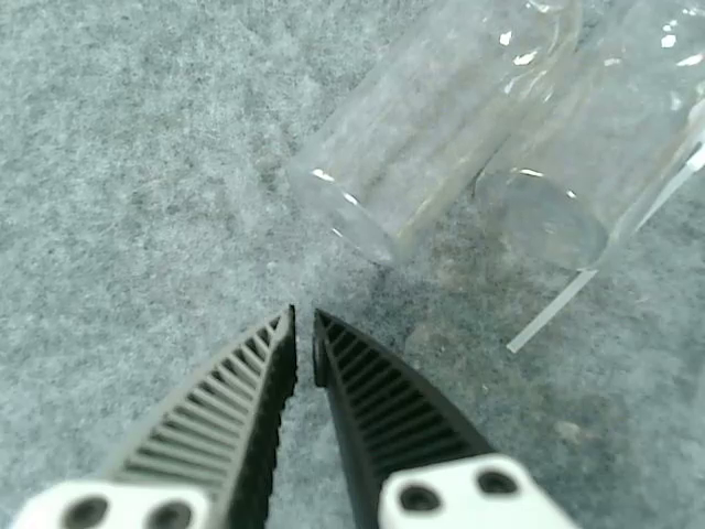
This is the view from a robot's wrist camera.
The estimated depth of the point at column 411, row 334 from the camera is 14.6 centimeters.
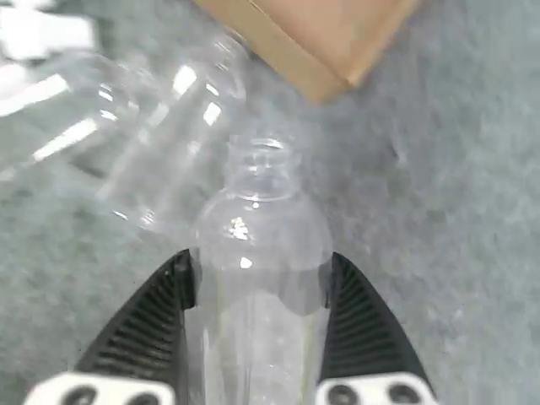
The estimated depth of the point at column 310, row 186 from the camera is 23.6 centimeters.
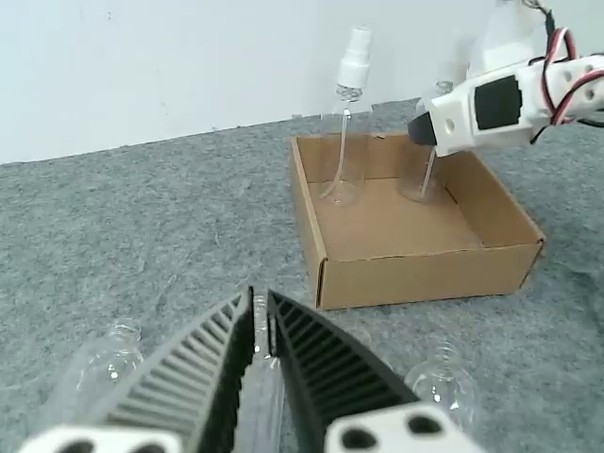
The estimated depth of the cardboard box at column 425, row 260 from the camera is 31.5 centimeters.
